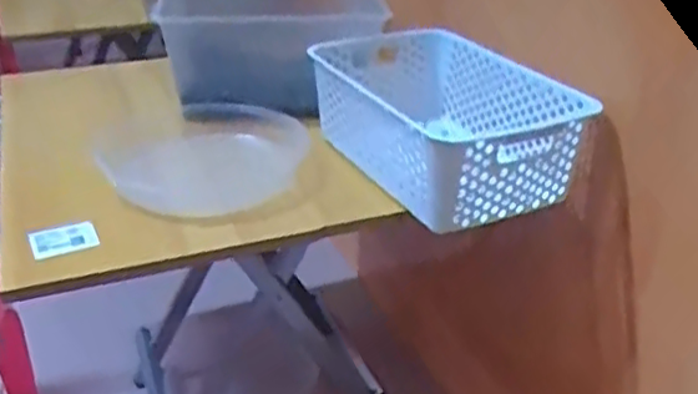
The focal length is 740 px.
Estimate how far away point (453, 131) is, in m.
0.79
